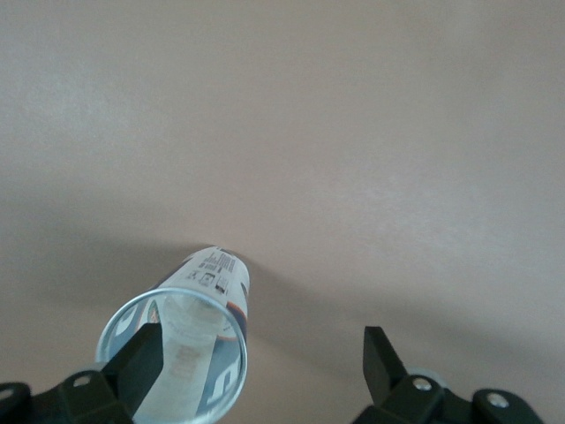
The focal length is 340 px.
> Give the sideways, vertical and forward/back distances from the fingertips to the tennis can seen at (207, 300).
1.4 inches left, 0.3 inches up, 1.6 inches forward
